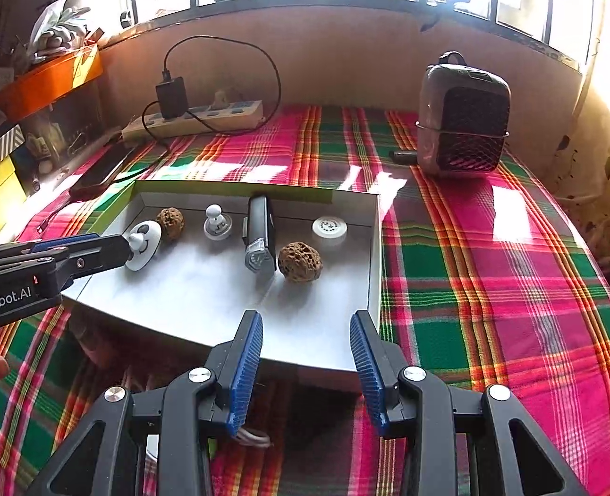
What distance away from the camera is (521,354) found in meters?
0.15

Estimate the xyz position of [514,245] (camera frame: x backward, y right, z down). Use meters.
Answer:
(-0.230, 0.204, -0.002)

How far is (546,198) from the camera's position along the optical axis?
0.29 meters

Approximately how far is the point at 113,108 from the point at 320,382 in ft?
2.29

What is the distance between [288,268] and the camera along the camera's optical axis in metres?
0.19

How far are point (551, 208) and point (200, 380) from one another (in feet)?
1.36

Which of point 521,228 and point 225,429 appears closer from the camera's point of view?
point 225,429

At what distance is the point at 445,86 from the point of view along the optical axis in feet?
0.77

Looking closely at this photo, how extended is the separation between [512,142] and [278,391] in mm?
636

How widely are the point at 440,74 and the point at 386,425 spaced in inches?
11.90

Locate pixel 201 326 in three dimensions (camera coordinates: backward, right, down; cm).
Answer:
(-18.3, -7.0, 5.3)

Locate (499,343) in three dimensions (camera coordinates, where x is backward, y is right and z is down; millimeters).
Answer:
(-163, 137, 68)

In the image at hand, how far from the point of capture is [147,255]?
0.21 meters

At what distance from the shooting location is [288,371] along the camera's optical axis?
0.453 ft

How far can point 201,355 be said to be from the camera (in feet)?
0.49

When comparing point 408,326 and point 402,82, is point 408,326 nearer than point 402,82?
Yes

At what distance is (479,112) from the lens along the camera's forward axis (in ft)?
0.80

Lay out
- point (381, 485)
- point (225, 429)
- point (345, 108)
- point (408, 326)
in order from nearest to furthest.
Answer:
point (225, 429) < point (381, 485) < point (408, 326) < point (345, 108)

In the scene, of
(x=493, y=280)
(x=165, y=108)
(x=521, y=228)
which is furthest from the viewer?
(x=165, y=108)

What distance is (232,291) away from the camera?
0.20 m

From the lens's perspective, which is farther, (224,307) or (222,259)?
(222,259)

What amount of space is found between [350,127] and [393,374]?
40.5 cm

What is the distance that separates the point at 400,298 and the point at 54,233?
0.39 metres
